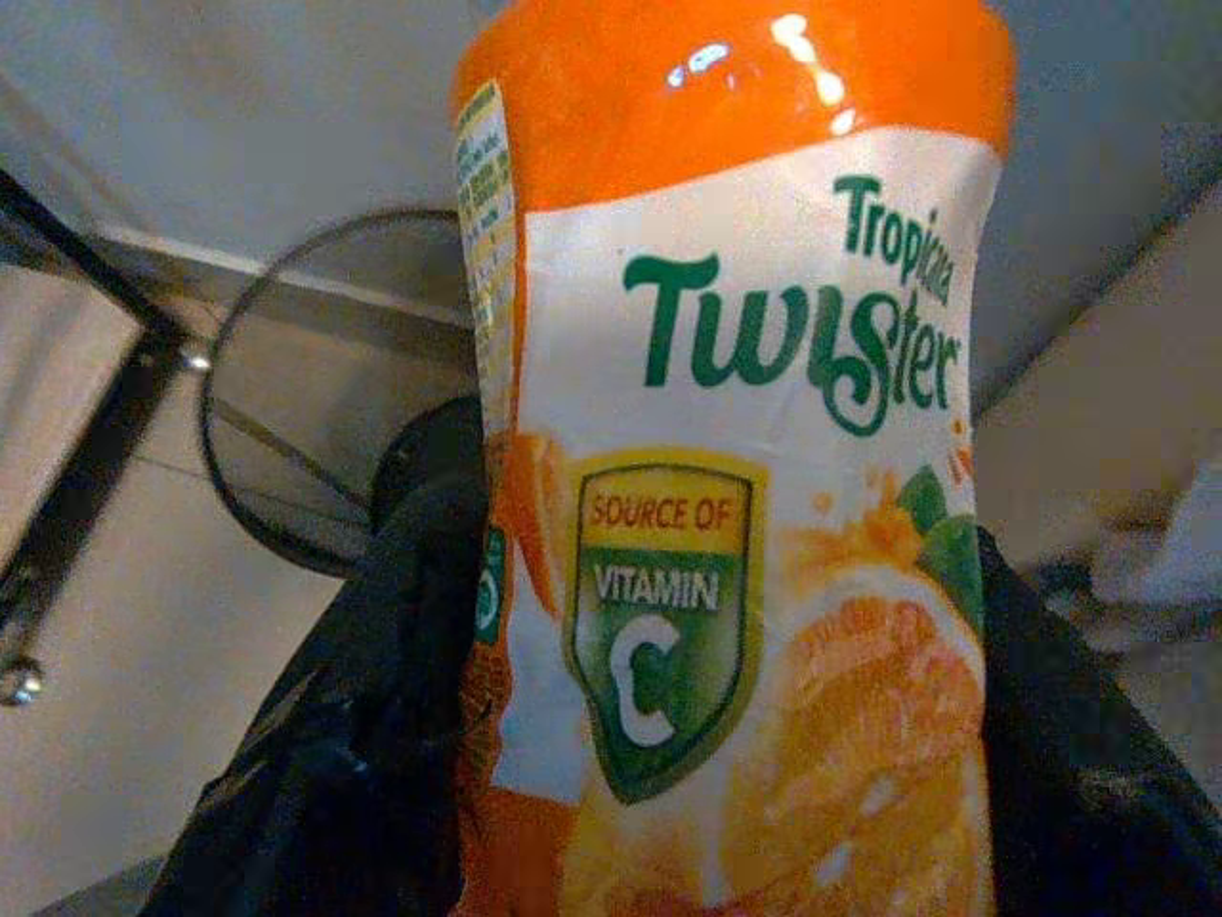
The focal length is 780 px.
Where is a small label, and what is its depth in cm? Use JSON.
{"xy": [663, 612], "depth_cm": 5.9}
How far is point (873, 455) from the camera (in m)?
0.06
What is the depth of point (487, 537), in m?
0.07
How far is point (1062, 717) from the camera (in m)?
0.06
